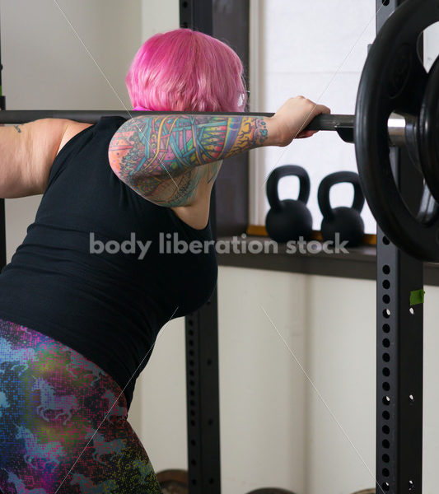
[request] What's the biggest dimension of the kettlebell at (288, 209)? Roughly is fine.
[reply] It measures roughly 1 foot.
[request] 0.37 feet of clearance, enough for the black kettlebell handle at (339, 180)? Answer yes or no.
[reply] No.
